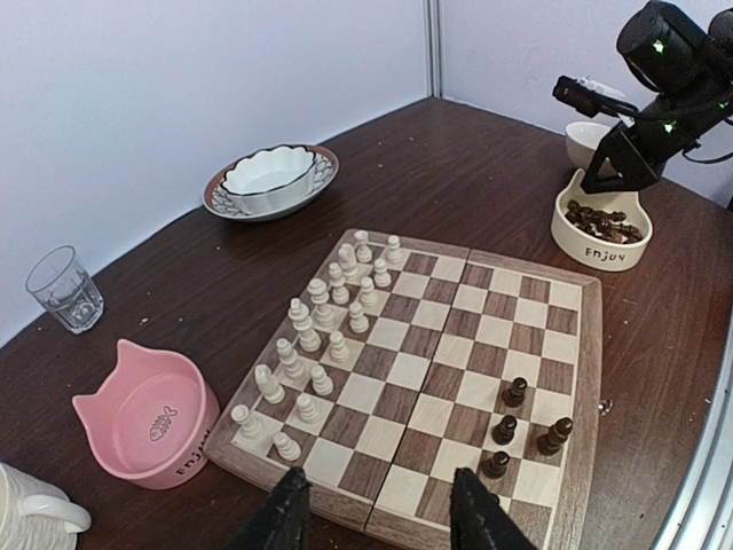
Q1. How far do you reckon the point at x=493, y=312 is from the point at x=408, y=101, in inches?
A1. 26.4 in.

Q2. what is distance of the point at x=566, y=38 to the camera
Use inches.
A2. 22.4 in.

Q3. The point at x=326, y=330 vs the point at x=431, y=258, which is nearer the lens?
A3. The point at x=326, y=330.

Q4. Depth of the point at x=408, y=101 from the viewer, in inches?
A4. 32.6 in.

Q5. From the camera's point of view, which is nearer: the point at x=95, y=430 or the point at x=370, y=111?
A5. The point at x=95, y=430.

